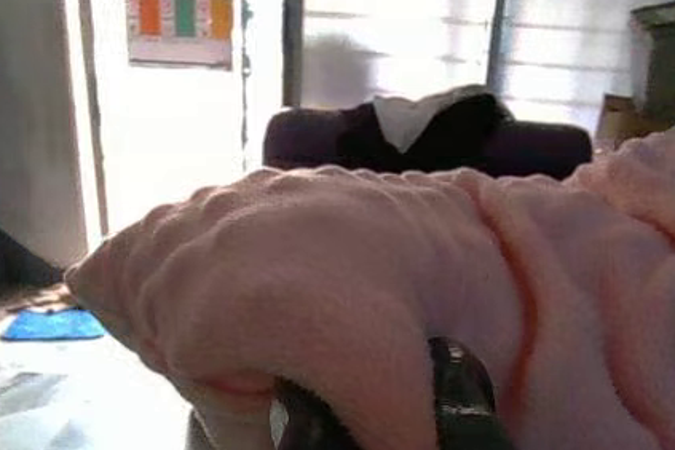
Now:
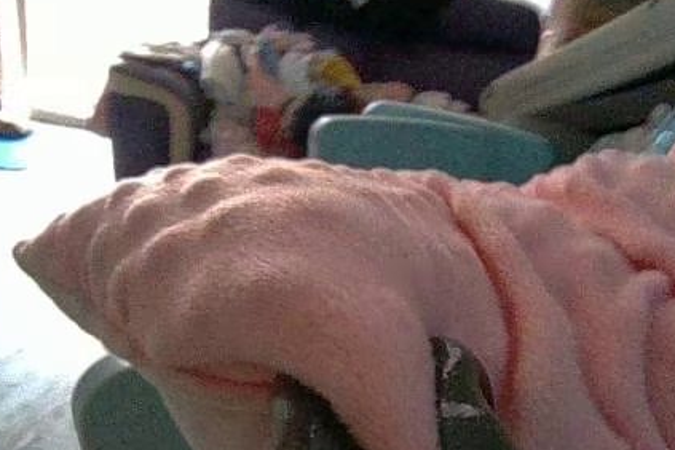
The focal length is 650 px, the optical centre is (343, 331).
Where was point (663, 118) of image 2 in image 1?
out of view
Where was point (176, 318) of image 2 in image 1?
moved
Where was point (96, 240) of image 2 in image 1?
moved
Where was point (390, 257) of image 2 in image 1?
moved
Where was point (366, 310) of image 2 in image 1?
moved
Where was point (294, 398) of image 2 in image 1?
on the gripper
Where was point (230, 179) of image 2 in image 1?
moved
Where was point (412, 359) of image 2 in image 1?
moved
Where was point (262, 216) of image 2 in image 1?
moved
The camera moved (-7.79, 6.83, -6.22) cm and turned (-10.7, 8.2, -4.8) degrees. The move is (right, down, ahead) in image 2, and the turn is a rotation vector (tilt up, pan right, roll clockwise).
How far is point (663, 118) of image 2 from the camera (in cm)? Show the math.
Match in image 1: out of view, so can't triangulate
Depth ≈ 103.1 cm
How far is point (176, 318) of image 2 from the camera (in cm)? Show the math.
Match in image 1: it moved, so can't triangulate
Depth ≈ 9.5 cm
